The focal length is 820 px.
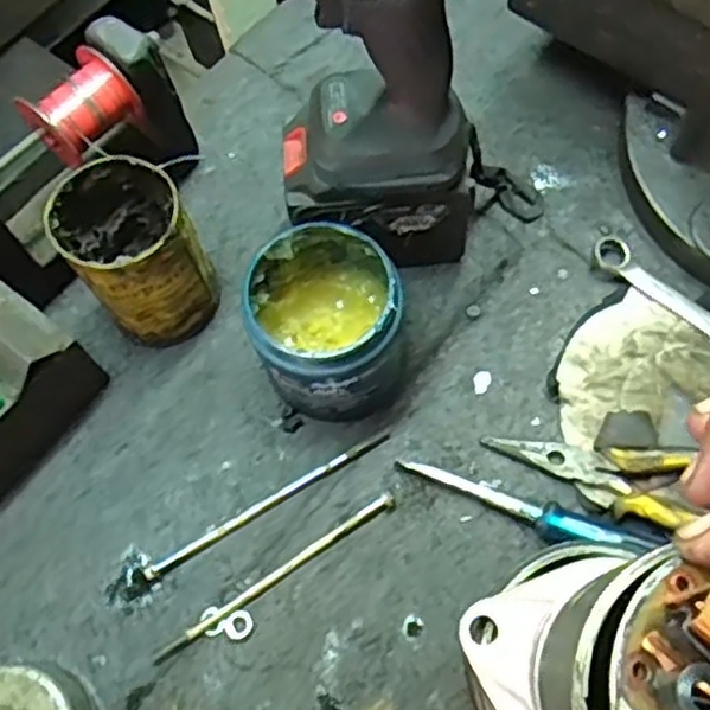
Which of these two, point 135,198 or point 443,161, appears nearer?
point 443,161

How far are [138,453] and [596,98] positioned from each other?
1.400 ft

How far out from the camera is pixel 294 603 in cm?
50.1

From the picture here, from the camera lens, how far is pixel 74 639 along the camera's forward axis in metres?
0.500

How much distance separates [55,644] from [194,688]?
0.089 meters

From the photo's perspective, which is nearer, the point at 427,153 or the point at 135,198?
the point at 427,153

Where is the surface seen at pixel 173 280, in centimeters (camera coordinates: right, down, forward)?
(-10.9, -4.5, 49.9)

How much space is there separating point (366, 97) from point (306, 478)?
9.20 inches

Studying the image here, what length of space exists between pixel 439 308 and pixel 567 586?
24.9 centimetres

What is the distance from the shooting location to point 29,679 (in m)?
0.461

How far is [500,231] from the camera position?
581 millimetres

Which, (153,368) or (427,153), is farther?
(153,368)

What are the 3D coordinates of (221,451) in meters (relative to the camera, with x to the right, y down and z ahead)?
(-0.086, 0.062, 0.537)

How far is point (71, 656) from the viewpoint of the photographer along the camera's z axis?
0.496 metres

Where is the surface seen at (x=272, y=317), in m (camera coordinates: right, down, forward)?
(-0.051, -0.024, 0.515)

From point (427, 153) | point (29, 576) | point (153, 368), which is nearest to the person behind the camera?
point (427, 153)

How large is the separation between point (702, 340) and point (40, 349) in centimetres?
41.1

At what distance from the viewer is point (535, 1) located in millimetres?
569

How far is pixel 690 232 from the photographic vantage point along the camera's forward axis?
530 mm

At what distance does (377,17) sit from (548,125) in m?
0.269

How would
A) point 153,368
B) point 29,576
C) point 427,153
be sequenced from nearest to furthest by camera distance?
point 427,153 < point 29,576 < point 153,368

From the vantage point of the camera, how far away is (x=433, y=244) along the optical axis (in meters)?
0.540

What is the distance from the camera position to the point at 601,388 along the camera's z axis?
1.712ft
